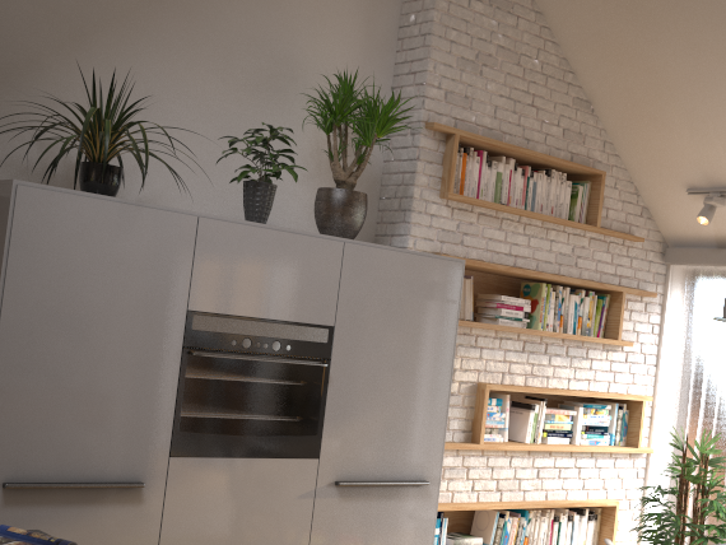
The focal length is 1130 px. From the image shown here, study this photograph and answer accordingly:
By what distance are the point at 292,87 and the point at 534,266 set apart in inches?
70.8

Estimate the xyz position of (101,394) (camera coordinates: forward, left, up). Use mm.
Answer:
(4467, 1002, -471)

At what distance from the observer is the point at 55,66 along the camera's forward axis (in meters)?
5.14

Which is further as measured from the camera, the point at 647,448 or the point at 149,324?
the point at 647,448

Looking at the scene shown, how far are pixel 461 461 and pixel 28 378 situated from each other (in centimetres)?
276

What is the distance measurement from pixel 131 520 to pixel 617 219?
149 inches

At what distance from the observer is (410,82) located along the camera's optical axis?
616 cm

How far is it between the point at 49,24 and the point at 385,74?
1.87 metres

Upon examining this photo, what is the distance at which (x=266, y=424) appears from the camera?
492 centimetres

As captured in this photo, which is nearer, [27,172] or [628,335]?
[27,172]

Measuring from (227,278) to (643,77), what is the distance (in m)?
2.96

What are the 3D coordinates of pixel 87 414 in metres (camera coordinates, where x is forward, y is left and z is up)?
(4.43, 1.05, -0.54)

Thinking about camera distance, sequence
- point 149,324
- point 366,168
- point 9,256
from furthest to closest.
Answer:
point 366,168 → point 149,324 → point 9,256

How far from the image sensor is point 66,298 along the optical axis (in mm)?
4373

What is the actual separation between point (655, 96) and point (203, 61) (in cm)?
262

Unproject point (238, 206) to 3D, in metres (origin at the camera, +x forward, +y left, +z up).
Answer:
(5.72, 0.61, 0.33)

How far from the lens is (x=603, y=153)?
6950 mm

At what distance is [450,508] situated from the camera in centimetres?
616

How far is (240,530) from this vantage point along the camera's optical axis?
4.86 metres

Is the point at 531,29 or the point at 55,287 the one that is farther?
the point at 531,29

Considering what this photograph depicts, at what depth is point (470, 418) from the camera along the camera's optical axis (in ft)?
20.8

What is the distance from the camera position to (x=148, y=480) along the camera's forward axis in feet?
15.1

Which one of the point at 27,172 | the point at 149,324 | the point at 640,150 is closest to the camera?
the point at 149,324
